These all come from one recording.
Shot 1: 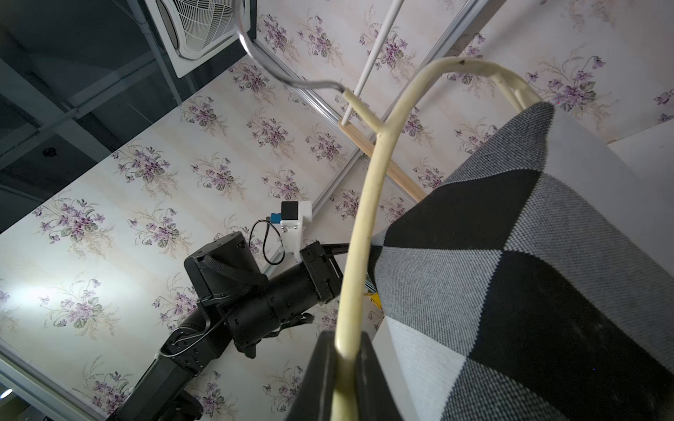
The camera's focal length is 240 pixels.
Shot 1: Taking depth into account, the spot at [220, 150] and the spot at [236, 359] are 60.0 centimeters apart.
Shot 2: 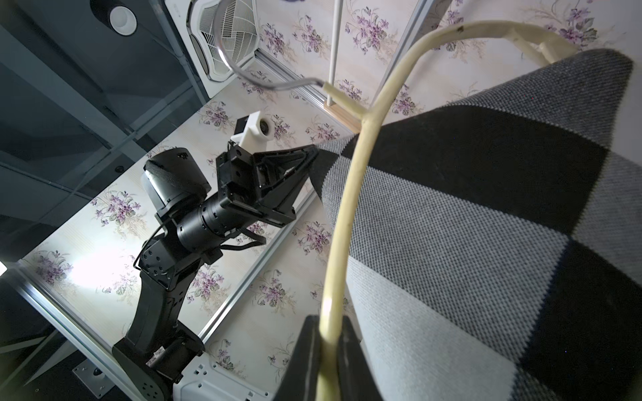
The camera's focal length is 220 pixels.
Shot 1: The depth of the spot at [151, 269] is 65.2 centimeters.
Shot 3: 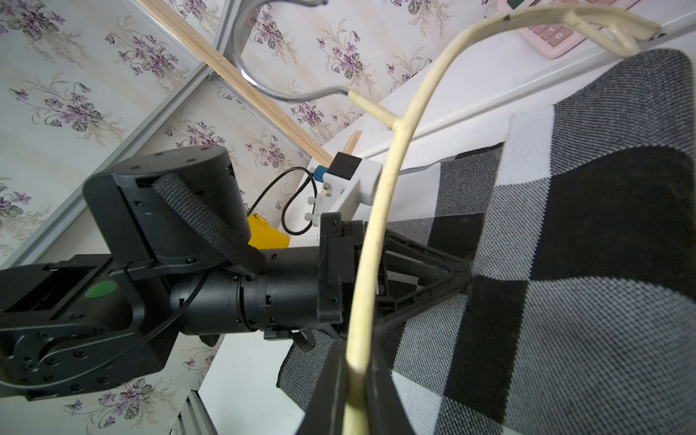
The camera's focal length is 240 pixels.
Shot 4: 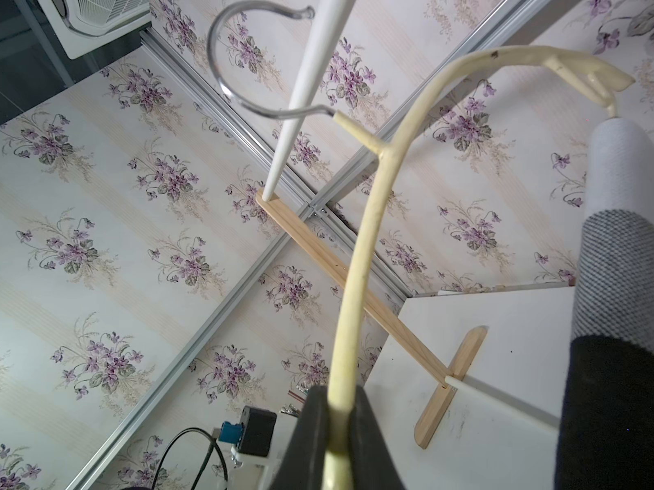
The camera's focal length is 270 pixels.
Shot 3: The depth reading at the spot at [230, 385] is 44.5 centimeters.
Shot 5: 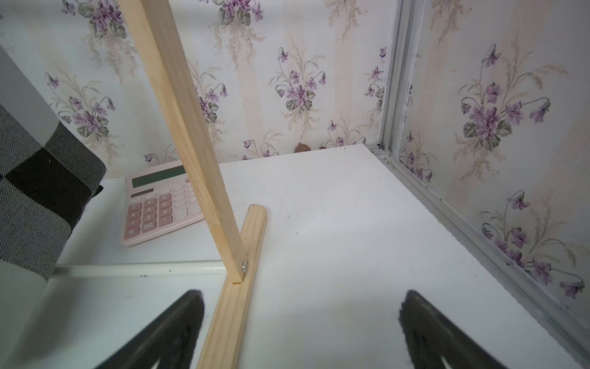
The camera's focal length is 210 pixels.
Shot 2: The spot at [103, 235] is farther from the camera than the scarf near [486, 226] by 59.7 centimeters.
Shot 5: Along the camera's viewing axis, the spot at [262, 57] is 43.1 centimeters out.
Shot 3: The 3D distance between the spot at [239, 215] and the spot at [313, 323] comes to 8.3 centimeters.
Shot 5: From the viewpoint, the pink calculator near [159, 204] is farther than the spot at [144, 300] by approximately 10.8 centimeters.
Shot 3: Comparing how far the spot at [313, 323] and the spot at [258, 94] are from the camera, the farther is the spot at [258, 94].
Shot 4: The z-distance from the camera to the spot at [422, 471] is 44.1 centimeters.
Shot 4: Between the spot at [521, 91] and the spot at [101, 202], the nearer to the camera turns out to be the spot at [521, 91].
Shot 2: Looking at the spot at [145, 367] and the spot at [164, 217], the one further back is the spot at [145, 367].
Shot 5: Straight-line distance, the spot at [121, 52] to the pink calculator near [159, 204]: 29.8 centimeters.
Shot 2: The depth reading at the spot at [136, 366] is 36.1 centimeters.
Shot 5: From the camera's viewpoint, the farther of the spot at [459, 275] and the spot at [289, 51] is the spot at [289, 51].
